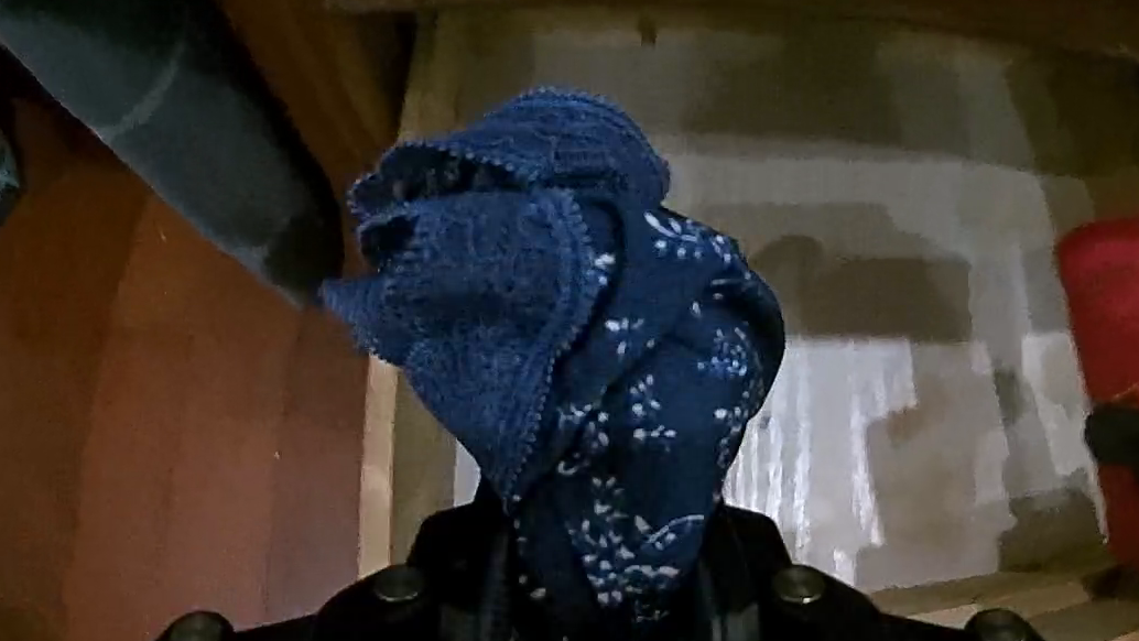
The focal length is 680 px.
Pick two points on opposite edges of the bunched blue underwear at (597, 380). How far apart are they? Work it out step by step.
True size ≈ 6.9 cm
Opposite edges: (454, 131), (697, 554)
Size in the image = √((697 − 454)² + (554 − 131)²) = 488 px
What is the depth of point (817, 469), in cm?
26.2
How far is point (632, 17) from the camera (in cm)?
32.5
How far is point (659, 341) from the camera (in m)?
0.087
